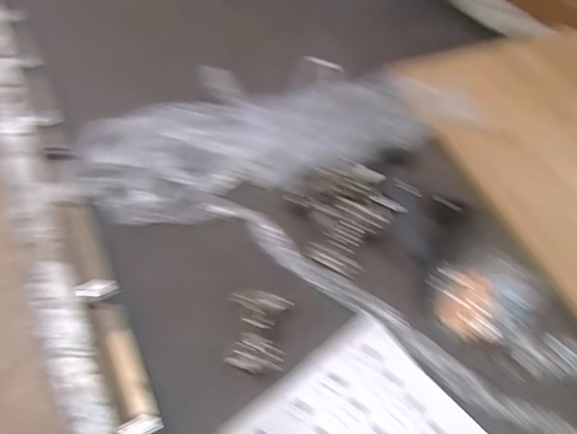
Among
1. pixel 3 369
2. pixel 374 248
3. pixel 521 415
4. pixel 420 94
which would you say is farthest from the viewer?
pixel 3 369

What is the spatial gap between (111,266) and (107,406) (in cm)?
19.5

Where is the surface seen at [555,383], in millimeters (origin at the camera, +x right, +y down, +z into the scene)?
(297, 185, 517)

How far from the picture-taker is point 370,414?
1.686ft

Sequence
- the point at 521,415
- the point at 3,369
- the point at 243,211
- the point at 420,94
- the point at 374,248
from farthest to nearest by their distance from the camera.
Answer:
the point at 3,369
the point at 420,94
the point at 243,211
the point at 374,248
the point at 521,415

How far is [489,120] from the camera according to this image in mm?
796

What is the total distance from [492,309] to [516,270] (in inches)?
2.41

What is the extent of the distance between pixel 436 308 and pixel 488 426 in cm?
14.1

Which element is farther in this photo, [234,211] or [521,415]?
[234,211]

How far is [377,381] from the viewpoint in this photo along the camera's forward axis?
0.532m

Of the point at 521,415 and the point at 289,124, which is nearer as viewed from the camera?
the point at 521,415

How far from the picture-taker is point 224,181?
0.723 m

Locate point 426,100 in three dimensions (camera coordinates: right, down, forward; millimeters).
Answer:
(222, -187, 771)

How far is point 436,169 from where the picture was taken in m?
0.718

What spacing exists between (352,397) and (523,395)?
7.38 inches

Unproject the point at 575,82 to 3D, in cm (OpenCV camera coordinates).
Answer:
(50.1, -23.5, 82.2)

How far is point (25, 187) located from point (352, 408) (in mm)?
612

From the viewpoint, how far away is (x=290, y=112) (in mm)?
767

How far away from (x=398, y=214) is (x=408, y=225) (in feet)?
0.069

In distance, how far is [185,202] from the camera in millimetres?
710

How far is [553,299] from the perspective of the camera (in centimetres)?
56.8

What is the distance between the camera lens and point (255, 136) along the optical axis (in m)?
0.739
